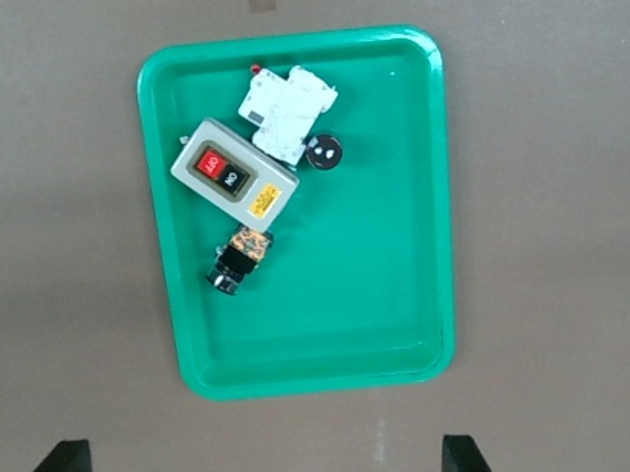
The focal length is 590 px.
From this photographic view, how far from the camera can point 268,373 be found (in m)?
0.59

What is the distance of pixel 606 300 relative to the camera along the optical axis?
1.946ft

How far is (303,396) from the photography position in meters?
0.61

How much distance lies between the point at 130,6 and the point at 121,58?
0.04 metres

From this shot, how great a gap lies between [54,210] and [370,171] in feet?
0.98

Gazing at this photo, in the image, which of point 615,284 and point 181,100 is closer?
point 181,100

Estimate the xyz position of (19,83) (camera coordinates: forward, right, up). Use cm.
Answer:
(52.4, -26.6, 13.8)

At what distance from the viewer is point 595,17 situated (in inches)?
20.70

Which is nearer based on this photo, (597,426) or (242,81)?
(242,81)

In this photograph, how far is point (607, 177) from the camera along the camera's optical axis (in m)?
0.56

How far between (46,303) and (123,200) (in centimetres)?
13.1

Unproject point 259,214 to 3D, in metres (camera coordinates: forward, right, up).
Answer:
(0.508, -0.048, 0.018)

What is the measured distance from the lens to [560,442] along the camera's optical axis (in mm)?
632

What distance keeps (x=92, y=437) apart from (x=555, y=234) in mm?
512

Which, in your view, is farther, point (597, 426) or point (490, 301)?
point (597, 426)

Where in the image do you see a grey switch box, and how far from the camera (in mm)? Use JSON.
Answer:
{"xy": [234, 171], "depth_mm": 498}

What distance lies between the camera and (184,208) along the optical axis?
1.776 ft

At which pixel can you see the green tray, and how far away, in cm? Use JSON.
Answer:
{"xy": [396, 281], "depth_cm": 58.0}

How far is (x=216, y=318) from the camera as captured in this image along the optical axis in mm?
585
